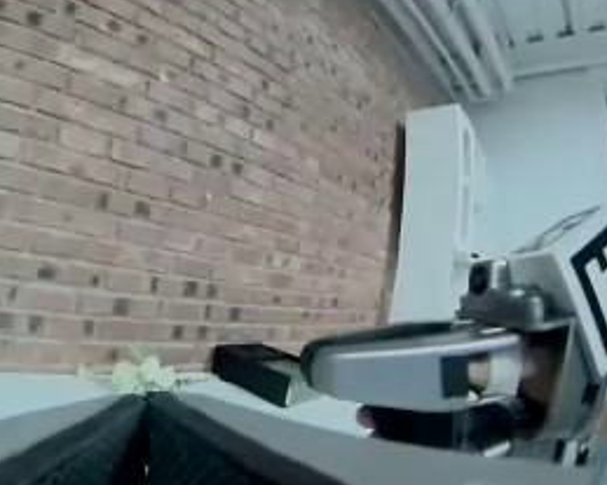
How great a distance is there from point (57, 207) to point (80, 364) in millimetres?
366

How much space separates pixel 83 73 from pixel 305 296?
3.354ft

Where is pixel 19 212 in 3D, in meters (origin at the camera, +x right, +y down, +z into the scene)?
(-0.536, -0.058, 0.533)

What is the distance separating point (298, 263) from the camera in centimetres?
127.8

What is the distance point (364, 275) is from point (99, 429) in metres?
1.651

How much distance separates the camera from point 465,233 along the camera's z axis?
73.93 inches

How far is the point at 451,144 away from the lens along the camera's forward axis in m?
1.756

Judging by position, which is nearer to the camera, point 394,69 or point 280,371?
point 280,371

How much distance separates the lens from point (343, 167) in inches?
58.53

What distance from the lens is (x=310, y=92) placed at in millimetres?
1296

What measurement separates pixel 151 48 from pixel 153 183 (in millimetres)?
351

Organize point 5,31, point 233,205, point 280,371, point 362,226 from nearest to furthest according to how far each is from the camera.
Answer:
point 5,31 → point 280,371 → point 233,205 → point 362,226

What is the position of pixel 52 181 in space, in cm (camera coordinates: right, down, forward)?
(-49.4, -12.7, 58.6)

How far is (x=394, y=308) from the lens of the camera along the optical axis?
5.903 ft

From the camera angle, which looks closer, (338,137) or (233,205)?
(233,205)

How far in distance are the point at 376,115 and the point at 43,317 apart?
1.635m

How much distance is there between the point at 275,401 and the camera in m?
0.841

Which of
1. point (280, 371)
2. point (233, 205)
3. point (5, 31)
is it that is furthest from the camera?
point (233, 205)

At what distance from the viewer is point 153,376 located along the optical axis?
62.2cm

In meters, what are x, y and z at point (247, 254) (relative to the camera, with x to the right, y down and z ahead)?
(-0.163, 0.035, 1.065)

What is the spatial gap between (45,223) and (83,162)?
15.9 centimetres

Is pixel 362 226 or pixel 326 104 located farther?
pixel 362 226

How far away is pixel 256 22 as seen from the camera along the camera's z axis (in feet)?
3.486
